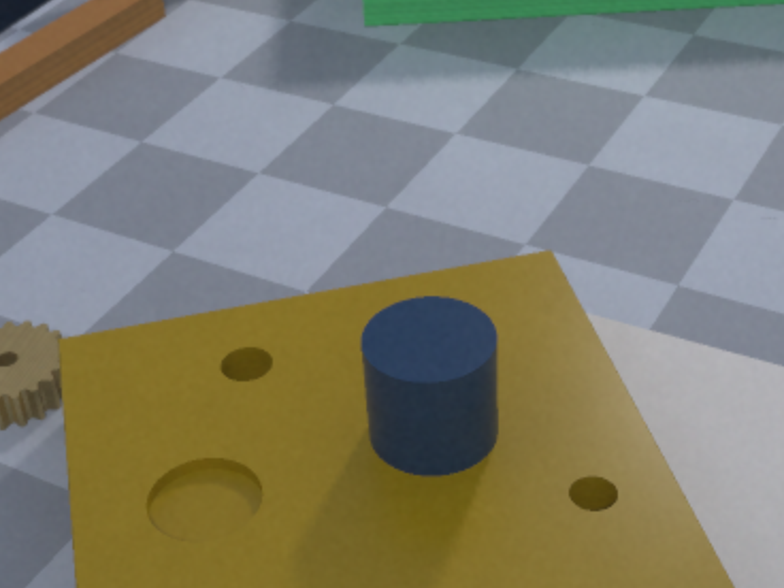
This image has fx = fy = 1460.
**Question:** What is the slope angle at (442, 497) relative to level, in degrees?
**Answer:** 0°

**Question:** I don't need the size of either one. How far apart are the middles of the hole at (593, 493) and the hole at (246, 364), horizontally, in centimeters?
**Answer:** 11.0 centimetres

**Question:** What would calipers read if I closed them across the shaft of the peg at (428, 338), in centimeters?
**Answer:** 3.5 centimetres

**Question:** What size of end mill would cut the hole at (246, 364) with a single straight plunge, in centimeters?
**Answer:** 1.5 centimetres

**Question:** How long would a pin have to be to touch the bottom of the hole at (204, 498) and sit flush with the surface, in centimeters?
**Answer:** 0.4 centimetres

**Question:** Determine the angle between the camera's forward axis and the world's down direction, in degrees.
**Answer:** 53°

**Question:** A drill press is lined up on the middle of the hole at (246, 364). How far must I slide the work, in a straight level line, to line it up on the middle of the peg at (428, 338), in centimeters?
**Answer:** 6.2 centimetres

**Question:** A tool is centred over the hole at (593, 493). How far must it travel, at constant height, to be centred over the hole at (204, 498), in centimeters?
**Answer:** 10.0 centimetres

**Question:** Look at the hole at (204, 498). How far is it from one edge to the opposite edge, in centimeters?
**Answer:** 3.0 centimetres

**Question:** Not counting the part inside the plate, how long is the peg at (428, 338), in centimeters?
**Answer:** 3.2 centimetres

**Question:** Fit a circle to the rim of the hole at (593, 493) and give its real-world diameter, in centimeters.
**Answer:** 1.2 centimetres

